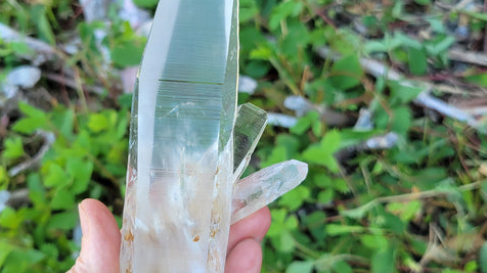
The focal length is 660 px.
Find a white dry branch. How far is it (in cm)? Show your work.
Location: (401, 80)
Edge pixels: (319, 47), (485, 127)
Size in pixels = sqrt((485 - 319)^2 + (127 - 47)^2) = 184 px
True size: about 18.3 cm
Depth = focal length * true size / size in pixels = 660 * 18.3 / 184 = 65.6 cm
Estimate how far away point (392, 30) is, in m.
0.71
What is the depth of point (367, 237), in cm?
56.9
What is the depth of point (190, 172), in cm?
45.0
